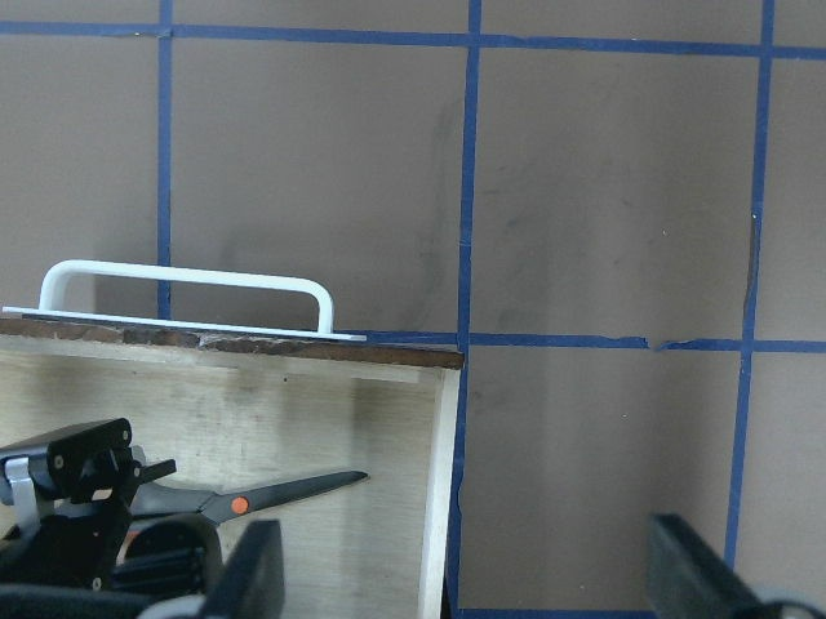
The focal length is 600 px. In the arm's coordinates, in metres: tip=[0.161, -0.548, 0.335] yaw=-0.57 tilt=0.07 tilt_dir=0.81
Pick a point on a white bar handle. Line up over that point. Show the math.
White bar handle: at (53, 290)
Spot straight below the gripper: (431, 392)
Offset right in the picture: about -0.219 m
Offset up in the picture: about 0.067 m
Picture right, in the arm's axes = (cos(yaw), sin(yaw)) = (cos(-0.57), sin(-0.57)) = (0.842, -0.540)
Picture up, in the arm's axes = (-sin(yaw), cos(yaw)) = (0.540, 0.842)
Move = offset right * picture right + offset up * picture up = -0.219 * (0.842, -0.540) + 0.067 * (0.540, 0.842) = (-0.148, 0.175) m
Goal = tip + move = (0.161, -0.548) + (-0.148, 0.175) = (0.013, -0.373) m
Length of the move = sqrt((-0.148)^2 + 0.175^2) = 0.229 m
Already lined up (within 0.02 m)? 0.229 >= 0.02, so no
